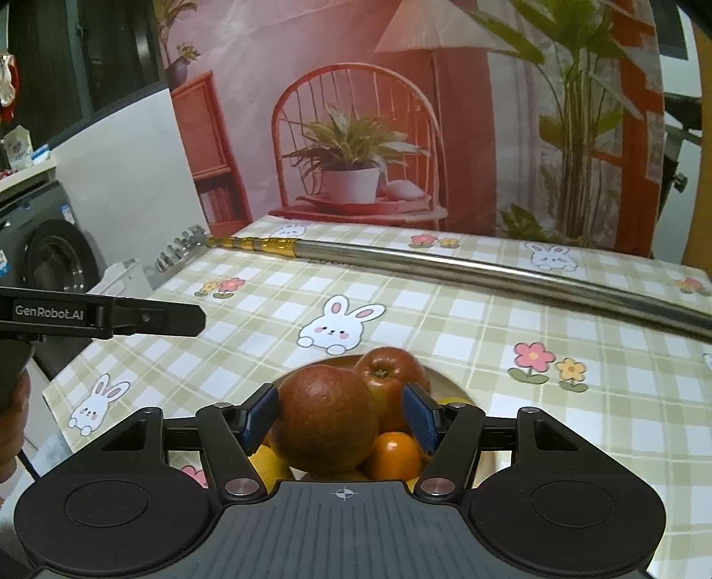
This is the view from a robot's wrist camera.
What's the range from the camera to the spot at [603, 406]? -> 8.2 inches.
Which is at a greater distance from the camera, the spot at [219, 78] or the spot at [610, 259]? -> The spot at [219, 78].
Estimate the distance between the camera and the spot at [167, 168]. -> 46.7 inches.
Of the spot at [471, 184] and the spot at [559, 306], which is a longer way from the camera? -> The spot at [471, 184].
